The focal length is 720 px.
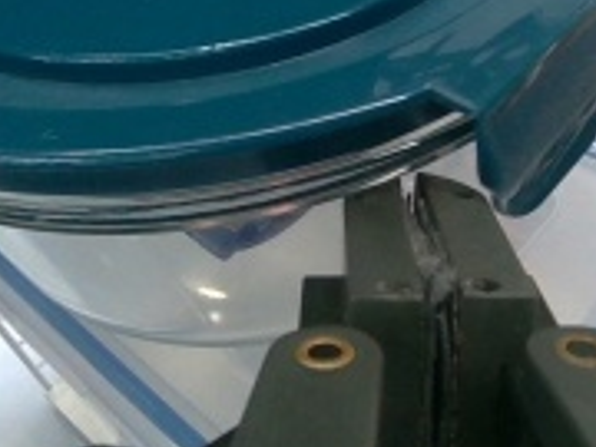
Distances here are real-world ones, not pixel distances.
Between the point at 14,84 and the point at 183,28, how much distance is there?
0.085ft

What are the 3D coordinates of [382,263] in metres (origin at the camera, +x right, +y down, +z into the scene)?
(0.010, 0.005, 0.085)

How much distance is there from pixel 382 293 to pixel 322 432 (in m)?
0.022

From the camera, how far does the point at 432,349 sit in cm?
8.0

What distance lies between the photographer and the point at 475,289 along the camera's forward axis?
0.081 metres

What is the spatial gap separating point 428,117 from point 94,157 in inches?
1.66

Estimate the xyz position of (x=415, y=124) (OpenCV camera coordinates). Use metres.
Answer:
(0.015, -0.013, 0.091)

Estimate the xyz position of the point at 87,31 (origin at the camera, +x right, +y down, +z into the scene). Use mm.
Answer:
(-32, -30, 112)

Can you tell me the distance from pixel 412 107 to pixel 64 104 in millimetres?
48

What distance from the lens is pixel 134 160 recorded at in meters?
0.090

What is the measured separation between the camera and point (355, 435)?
0.202ft

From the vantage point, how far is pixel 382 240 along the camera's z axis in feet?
0.292

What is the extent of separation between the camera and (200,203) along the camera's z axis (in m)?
0.093

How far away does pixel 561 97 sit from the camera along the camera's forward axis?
9.6 cm

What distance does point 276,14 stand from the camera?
108 mm

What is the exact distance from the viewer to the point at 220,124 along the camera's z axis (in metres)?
0.092
